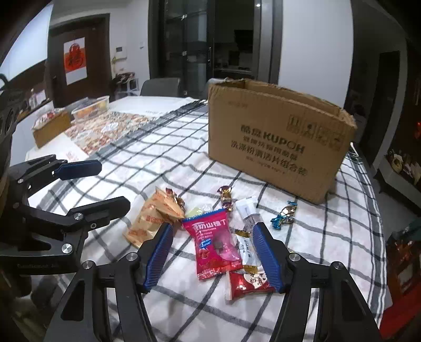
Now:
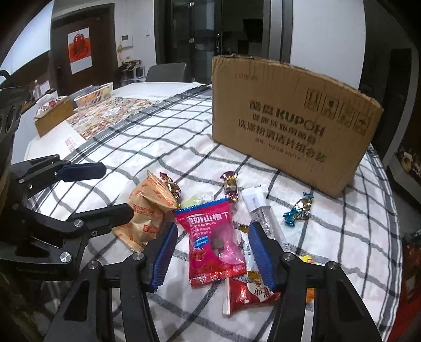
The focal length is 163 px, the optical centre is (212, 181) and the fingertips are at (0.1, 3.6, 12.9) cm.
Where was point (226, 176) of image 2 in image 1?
[222, 190]
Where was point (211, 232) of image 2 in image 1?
[213, 235]
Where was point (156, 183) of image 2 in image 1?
[165, 197]
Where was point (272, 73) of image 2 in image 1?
[260, 101]
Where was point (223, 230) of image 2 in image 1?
[222, 234]
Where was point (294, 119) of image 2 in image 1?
[278, 140]
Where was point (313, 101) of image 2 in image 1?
[294, 125]
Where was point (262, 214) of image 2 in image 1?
[253, 220]
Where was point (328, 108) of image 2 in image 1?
[307, 130]
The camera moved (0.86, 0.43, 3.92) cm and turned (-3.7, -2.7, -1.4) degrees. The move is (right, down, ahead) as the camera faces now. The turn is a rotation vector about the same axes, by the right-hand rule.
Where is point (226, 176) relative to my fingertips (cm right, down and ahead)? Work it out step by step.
Match in image 1: (222, 190)
Lens distortion: small
With the camera's turn undone = (222, 190) rotated by (3.7, 2.7, 1.4) degrees = (230, 180)
Parallax in x = 230 - 226 = 4 px, too small to triangulate
Depth by eye ≈ 20.4 cm
Right of the camera = (x - centre x) × depth / focal length = (226 - 212) × 20.4 / 163 = 1.8 cm
Down from the camera = (y - centre y) × depth / focal length = (176 - 181) × 20.4 / 163 = -0.6 cm
Offset = (right, down, depth) - fingertips = (1.8, -0.6, 20.4) - (0.1, 3.6, 12.9) = (1.7, -4.2, 7.5) cm
Between the fingers? no
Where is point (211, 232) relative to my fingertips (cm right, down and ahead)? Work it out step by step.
Match in image 1: (213, 235)
Lens distortion: small
With the camera's turn undone = (213, 235) rotated by (3.7, 2.7, 1.4) degrees = (219, 224)
Parallax in x = 219 - 211 = 8 px, too small to triangulate
Depth by eye ≈ 14.3 cm
Right of the camera = (x - centre x) × depth / focal length = (211 - 212) × 14.3 / 163 = -0.1 cm
Down from the camera = (y - centre y) × depth / focal length = (232 - 181) × 14.3 / 163 = 4.5 cm
Offset = (right, down, depth) - fingertips = (-0.1, 4.5, 14.3) - (0.1, 3.6, 12.9) = (-0.2, 0.9, 1.4) cm
Between the fingers? maybe
